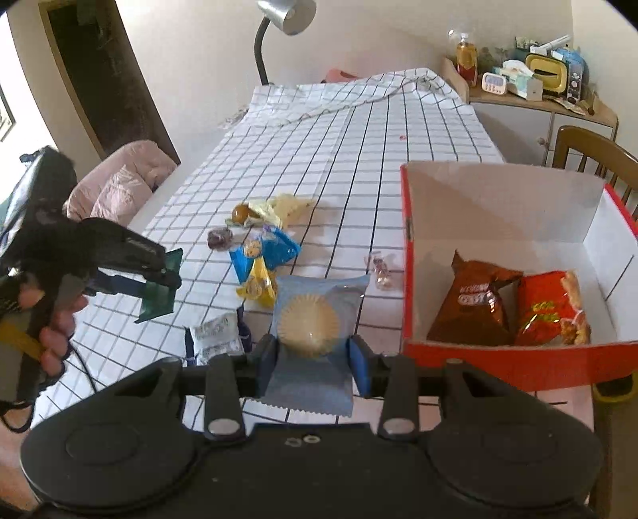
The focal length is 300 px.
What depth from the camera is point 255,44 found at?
0.763 metres

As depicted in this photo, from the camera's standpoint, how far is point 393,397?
68 millimetres

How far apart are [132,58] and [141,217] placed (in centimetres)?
264.7

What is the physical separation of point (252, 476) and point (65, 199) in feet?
7.283

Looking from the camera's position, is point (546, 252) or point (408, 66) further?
point (408, 66)

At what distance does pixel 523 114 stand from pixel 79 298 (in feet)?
3.395

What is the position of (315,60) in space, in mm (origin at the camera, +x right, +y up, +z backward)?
(7, 801, -918)

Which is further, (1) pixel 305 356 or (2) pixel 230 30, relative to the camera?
(2) pixel 230 30

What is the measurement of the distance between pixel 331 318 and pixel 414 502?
0.309 feet

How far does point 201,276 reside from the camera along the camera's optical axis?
0.408m

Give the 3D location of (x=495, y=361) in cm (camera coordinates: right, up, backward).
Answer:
(11.6, -5.7, -15.8)

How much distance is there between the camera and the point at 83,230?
0.167 m

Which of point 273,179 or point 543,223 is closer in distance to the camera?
point 543,223

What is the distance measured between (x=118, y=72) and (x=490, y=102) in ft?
10.786

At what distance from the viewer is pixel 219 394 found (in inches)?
2.70

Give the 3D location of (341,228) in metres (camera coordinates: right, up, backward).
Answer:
(0.039, 0.060, -0.416)

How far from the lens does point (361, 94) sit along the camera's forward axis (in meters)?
0.790

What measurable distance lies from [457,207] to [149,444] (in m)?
0.358

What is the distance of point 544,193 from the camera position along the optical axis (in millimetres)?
265

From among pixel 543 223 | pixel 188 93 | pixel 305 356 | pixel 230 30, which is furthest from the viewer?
pixel 188 93

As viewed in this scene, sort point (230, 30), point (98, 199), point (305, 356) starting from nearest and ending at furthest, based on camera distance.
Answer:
point (305, 356) → point (230, 30) → point (98, 199)

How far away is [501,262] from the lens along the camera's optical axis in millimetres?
311

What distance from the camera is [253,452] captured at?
5.0 cm
